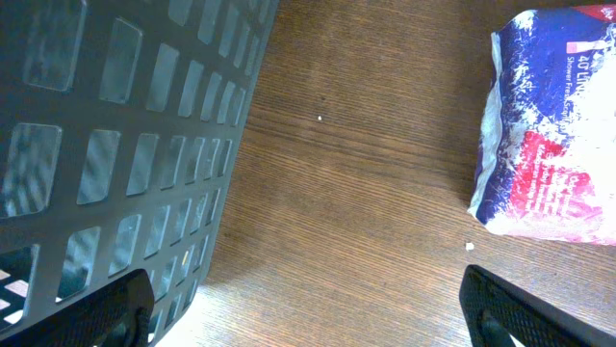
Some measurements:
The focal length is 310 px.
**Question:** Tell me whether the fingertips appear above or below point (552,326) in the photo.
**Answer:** above

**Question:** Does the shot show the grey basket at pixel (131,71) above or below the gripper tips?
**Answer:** above

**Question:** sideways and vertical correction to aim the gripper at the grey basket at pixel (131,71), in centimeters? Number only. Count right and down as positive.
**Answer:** (-6.4, -5.6)

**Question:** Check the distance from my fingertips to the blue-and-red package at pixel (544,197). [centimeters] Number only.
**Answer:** 15.6

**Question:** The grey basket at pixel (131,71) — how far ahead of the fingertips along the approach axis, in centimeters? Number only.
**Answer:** 4.6

